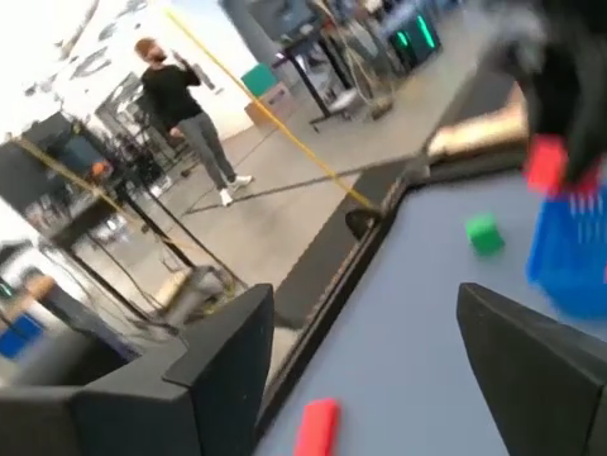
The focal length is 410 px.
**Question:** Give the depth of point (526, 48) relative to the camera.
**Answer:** I'd estimate 25.8 cm.

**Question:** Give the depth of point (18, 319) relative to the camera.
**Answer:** I'd estimate 236.1 cm.

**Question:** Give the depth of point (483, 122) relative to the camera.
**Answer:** I'd estimate 65.9 cm.

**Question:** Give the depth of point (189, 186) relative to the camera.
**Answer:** I'd estimate 498.1 cm.

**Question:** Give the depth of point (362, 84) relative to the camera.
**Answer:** I'd estimate 460.5 cm.

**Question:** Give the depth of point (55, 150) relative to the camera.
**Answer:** I'd estimate 260.9 cm.

